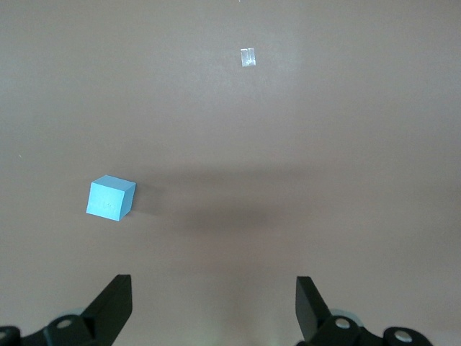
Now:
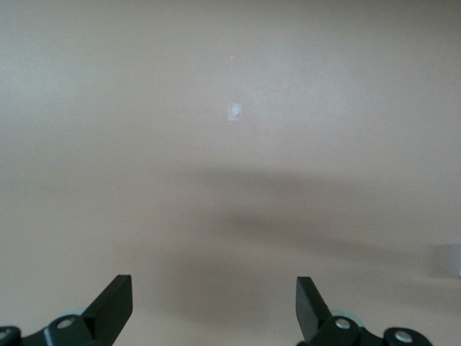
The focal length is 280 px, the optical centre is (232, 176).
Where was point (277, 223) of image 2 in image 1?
[302, 163]
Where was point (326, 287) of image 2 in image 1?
[353, 217]
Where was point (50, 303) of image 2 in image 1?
[75, 290]
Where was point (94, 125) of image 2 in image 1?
[99, 89]
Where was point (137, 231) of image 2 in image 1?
[161, 195]
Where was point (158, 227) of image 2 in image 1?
[183, 188]
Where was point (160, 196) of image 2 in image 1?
[181, 155]
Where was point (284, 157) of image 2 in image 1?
[302, 96]
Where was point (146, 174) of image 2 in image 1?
[164, 135]
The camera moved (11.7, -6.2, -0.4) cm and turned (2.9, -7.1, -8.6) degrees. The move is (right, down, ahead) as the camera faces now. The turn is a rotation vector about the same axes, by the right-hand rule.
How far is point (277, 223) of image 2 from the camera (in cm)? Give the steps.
In image 1: (302, 163)
Lens distortion: small
Corrected for the turn = (302, 163) rotated by (-2.9, 7.1, 8.6) degrees = (340, 191)
Parallax in x = 340 - 277 = 63 px
Pixels from centre = 340 - 232 = 108 px
Depth = (focal length * move right - pixels from centre * move ahead) / parallax = (280 * 11.7 - 108 * (-0.4)) / 63 = (3276 - (-43.2)) / 63 = 3319.2 / 63 = 52.7 cm
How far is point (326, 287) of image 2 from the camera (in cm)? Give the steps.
In image 1: (353, 217)
Lens distortion: small
Corrected for the turn = (353, 217) rotated by (-2.9, 7.1, 8.6) degrees = (389, 256)
Parallax in x = 389 - 326 = 63 px
Pixels from centre = 389 - 232 = 157 px
Depth = (focal length * move right - pixels from centre * move ahead) / parallax = (280 * 11.7 - 157 * (-0.4)) / 63 = (3276 - (-62.8)) / 63 = 3338.8 / 63 = 53.0 cm
